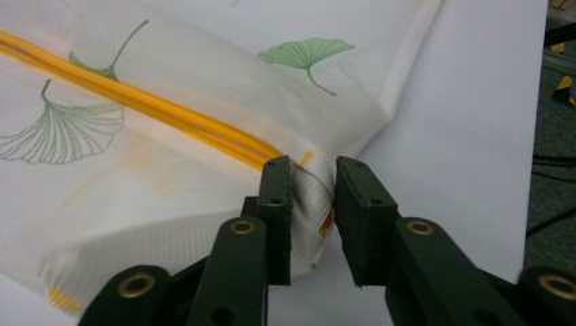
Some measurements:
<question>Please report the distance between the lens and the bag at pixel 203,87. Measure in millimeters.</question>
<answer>143</answer>
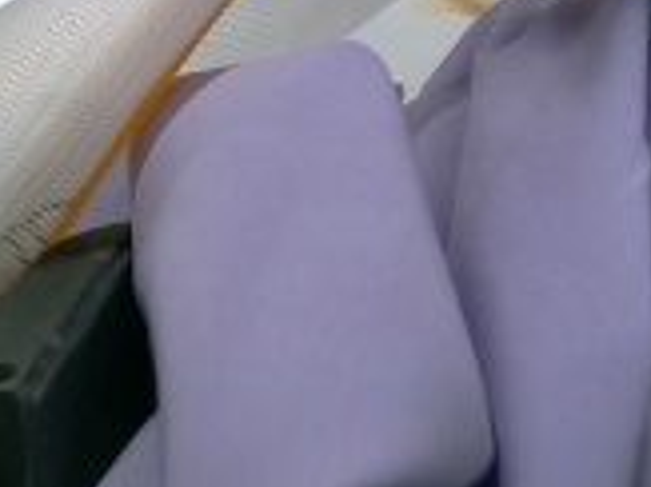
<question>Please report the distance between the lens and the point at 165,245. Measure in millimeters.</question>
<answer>77</answer>
